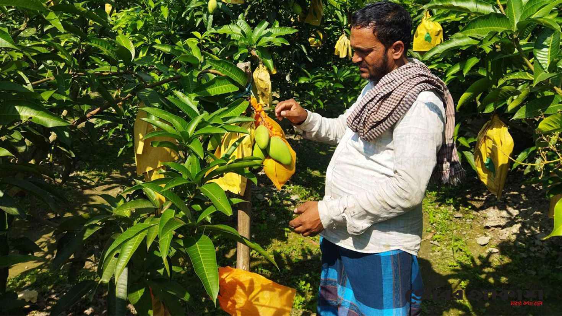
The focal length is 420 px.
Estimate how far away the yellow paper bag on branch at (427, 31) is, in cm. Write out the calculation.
Opposite edges: (427, 10), (426, 51)
Physical size ~ 25.0 cm
Size in the image = sqrt((427 - 426)**2 + (51 - 10)**2) = 41 px
Depth = focal length * physical size / size in the image = 420 * 25.0 / 41 = 256.1 cm
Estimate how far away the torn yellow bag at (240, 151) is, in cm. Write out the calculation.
Opposite edges: (248, 122), (236, 194)
Physical size ~ 26.8 cm
Size in the image = sqrt((248 - 236)**2 + (194 - 122)**2) = 73 px
Depth = focal length * physical size / size in the image = 420 * 26.8 / 73 = 154.2 cm
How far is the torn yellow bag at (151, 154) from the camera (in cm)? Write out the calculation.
Opposite edges: (139, 109), (161, 204)
Physical size ~ 36.7 cm
Size in the image = sqrt((161 - 139)**2 + (204 - 109)**2) = 98 px
Depth = focal length * physical size / size in the image = 420 * 36.7 / 98 = 157.3 cm
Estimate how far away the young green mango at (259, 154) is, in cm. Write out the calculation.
Opposite edges: (255, 142), (262, 164)
Physical size ~ 8.5 cm
Size in the image = sqrt((262 - 255)**2 + (164 - 142)**2) = 23 px
Depth = focal length * physical size / size in the image = 420 * 8.5 / 23 = 155.2 cm
